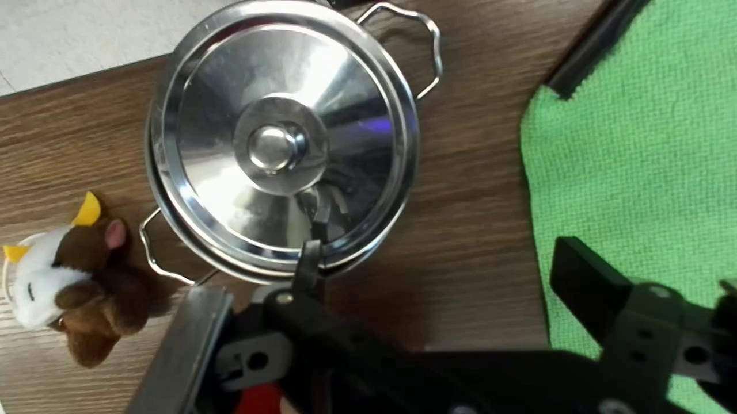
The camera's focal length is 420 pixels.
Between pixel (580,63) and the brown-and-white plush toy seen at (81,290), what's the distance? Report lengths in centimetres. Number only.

21.8

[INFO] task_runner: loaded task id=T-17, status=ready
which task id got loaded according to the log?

The log shows task id T-17 was loaded.

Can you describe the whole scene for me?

A shiny metal pot with its lid on sits on a dark wood-grain surface, with a brown-and-white plush toy to its left and a green cloth on the right. Black gripper parts come in from the bottom edge, and a pale surface shows in the top left corner.

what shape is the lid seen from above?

Round

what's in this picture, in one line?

A robot gripper's view of a lidded metal pot on a wood-grain surface, with a plush toy and a green cloth nearby.

